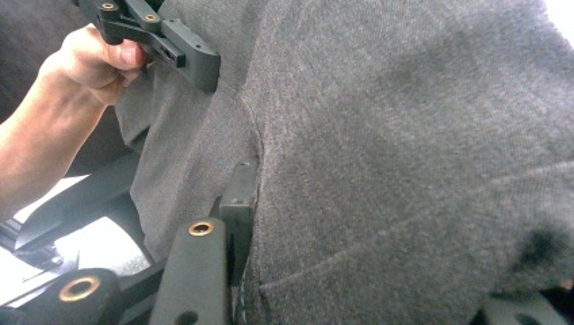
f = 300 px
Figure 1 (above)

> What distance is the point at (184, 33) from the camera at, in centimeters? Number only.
15
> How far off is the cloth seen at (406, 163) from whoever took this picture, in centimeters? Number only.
6
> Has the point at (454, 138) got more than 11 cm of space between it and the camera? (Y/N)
N
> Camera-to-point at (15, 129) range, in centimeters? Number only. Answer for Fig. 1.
27
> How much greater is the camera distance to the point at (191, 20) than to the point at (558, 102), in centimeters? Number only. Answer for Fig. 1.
11
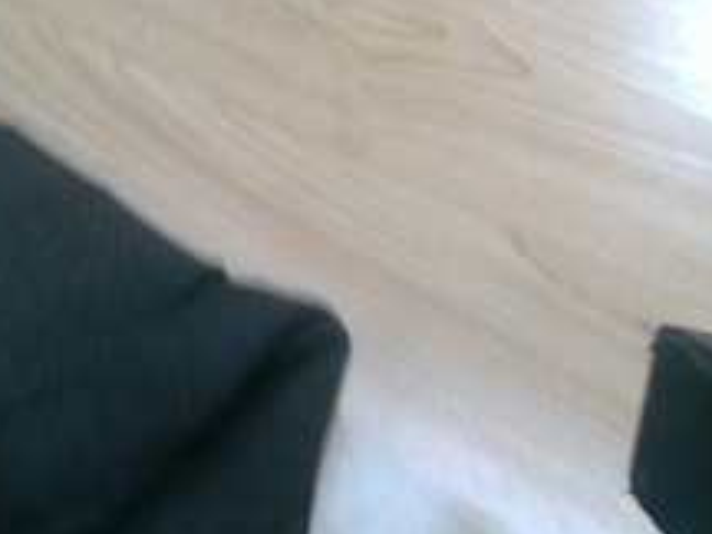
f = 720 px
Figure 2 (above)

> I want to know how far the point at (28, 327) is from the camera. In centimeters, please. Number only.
15
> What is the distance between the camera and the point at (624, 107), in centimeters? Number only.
20
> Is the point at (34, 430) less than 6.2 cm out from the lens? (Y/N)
N
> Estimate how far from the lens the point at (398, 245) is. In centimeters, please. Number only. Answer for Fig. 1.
6
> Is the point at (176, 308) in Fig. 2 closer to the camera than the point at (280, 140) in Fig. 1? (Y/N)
N
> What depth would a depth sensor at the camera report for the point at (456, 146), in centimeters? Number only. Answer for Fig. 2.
19
